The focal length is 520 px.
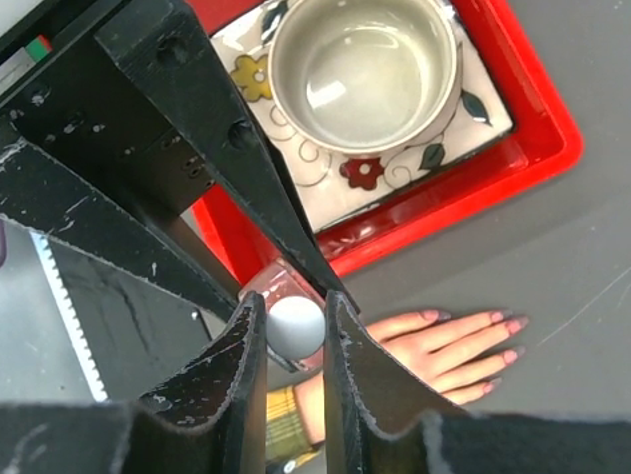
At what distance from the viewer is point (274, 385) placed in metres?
0.477

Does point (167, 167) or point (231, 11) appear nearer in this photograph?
point (167, 167)

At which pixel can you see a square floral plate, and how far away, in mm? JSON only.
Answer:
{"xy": [475, 107], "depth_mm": 439}

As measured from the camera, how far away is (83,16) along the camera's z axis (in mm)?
123

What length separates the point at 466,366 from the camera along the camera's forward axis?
44.2 cm

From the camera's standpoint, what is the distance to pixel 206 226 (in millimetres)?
418

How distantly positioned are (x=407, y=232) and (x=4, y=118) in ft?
1.012

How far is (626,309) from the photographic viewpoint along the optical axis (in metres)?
0.441

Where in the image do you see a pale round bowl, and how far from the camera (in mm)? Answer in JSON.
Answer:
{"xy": [434, 79], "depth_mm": 427}

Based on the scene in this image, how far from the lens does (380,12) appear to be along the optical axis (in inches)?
17.01

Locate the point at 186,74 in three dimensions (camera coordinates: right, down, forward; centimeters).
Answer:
(-3.3, -4.2, 13.3)

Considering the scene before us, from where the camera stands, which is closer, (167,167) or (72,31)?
(72,31)

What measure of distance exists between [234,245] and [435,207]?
166mm

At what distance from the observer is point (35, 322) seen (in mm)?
517

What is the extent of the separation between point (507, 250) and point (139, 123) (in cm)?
37.7

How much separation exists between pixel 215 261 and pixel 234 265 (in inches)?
9.15

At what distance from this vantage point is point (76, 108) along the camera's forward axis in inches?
5.39

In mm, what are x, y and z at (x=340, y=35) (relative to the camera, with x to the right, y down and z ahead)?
(22, -175, 451)

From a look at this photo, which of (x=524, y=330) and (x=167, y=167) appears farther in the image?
(x=524, y=330)
